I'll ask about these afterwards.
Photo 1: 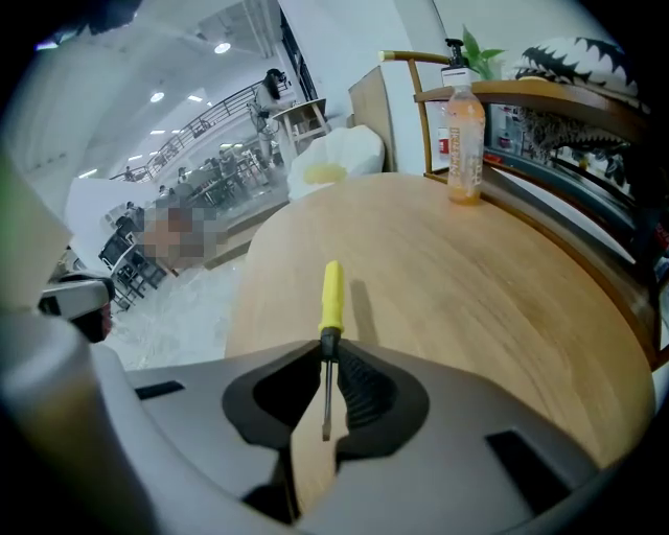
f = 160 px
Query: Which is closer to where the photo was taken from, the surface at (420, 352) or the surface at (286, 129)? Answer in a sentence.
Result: The closer one is the surface at (420, 352).
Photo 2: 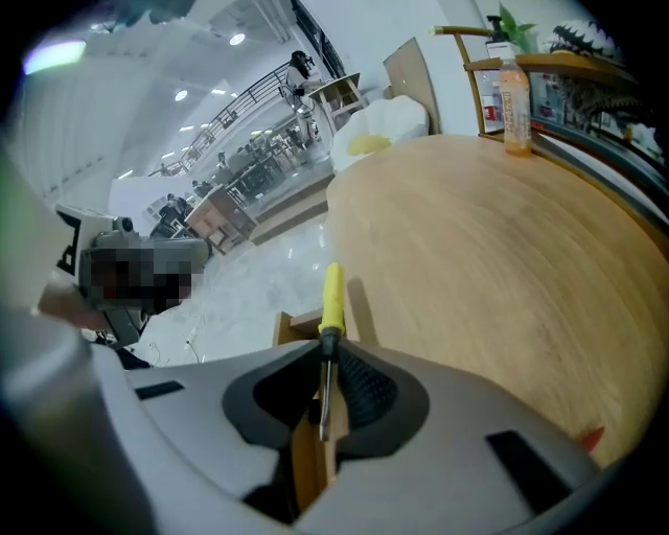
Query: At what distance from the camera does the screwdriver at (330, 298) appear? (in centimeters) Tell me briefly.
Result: Somewhere near 13.0 cm.
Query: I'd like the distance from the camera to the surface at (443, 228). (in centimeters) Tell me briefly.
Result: 17.2 cm, roughly.
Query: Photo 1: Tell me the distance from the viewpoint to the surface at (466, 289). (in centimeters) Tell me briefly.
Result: About 14.2 cm from the camera.
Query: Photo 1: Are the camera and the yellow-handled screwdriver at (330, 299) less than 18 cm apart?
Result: yes
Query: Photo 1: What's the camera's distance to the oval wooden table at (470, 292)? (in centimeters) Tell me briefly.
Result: Estimated at 13.8 cm.
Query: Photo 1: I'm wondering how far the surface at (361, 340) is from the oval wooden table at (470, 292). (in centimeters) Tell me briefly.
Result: Best guess: 13.0 cm.
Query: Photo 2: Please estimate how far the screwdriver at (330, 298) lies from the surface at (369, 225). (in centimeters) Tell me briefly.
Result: Around 15.7 cm.
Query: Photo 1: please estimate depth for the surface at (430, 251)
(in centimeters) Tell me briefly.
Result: 19.6 cm.
